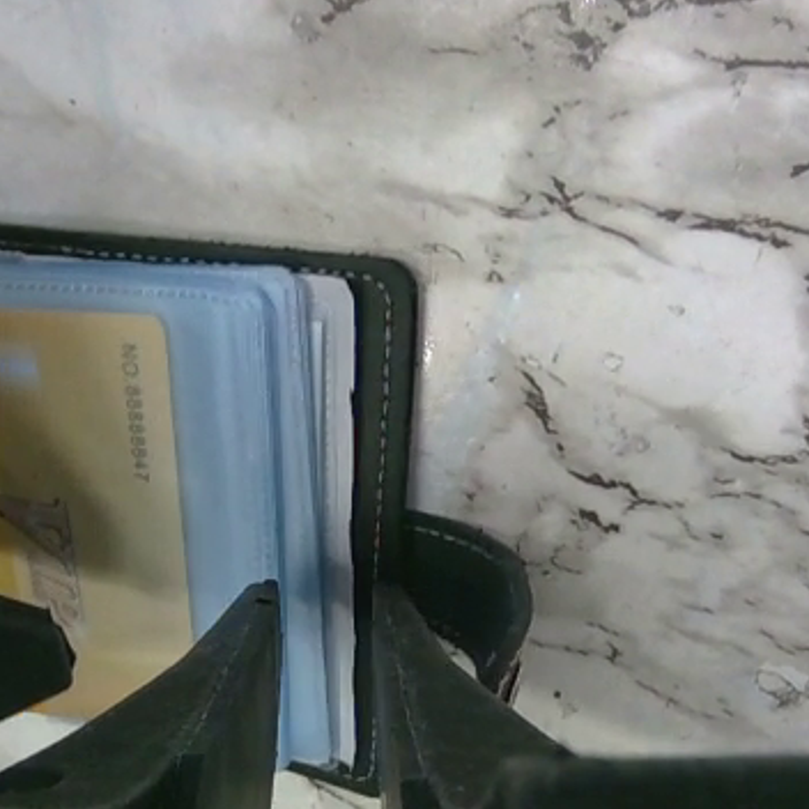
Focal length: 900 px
<question>Hey, is the hand aimed at the card at [35, 419] to within about 30 millimeters? (yes/no)</question>
<answer>no</answer>
<question>what depth is the card at [35, 419] at
In millimetres, please.</question>
<answer>158</answer>
